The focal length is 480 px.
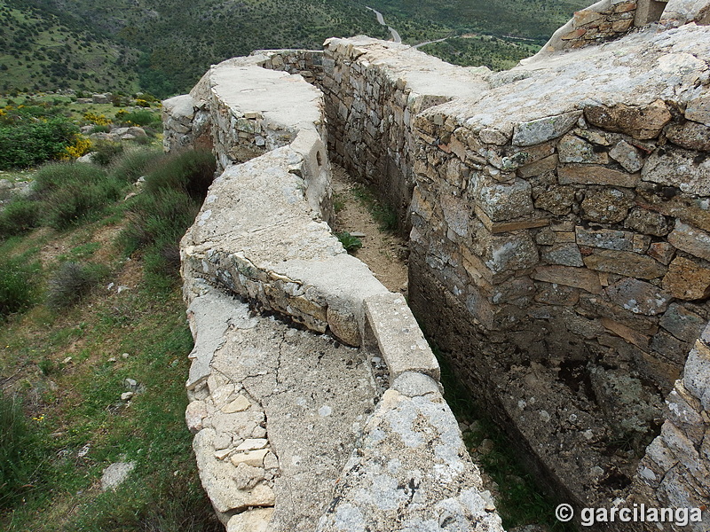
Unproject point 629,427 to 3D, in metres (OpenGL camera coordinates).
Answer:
(1.79, -1.05, -3.15)

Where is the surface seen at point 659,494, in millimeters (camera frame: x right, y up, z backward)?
(1508, -1131, -2393)

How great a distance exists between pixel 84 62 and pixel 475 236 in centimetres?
3099

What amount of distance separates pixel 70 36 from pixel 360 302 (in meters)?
33.2

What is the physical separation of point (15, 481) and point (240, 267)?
2025mm

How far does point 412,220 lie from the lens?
14.6ft

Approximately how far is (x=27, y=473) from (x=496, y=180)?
3702 millimetres

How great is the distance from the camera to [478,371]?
12.7 ft

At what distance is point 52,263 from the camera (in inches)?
248

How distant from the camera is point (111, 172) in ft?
30.5

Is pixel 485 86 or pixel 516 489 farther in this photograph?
pixel 485 86

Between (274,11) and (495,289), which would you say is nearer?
(495,289)

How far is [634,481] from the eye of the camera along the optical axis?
2.57m

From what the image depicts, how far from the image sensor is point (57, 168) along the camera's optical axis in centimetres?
905

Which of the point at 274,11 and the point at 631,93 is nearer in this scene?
the point at 631,93

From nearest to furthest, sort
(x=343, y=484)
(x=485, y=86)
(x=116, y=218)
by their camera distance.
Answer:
(x=343, y=484)
(x=485, y=86)
(x=116, y=218)

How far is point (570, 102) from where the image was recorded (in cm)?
296

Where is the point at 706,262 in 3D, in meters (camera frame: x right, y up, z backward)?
(1.92, 0.02, -2.65)

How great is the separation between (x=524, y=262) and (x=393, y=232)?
3286 mm

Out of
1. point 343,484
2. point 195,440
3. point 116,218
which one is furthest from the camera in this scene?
point 116,218

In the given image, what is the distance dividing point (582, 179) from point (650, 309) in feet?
2.97

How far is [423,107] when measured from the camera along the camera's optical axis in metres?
5.32

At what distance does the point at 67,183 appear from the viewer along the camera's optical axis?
8.09 meters
